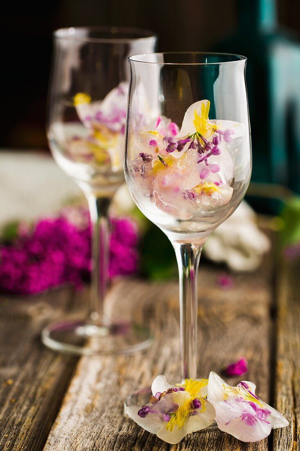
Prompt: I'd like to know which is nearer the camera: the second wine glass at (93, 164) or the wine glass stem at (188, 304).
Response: The wine glass stem

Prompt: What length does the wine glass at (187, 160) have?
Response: 16.0 centimetres

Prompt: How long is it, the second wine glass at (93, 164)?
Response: 20.5 centimetres

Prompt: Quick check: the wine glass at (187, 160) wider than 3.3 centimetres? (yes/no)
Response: Yes

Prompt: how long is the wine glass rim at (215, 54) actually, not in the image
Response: 6.1 centimetres

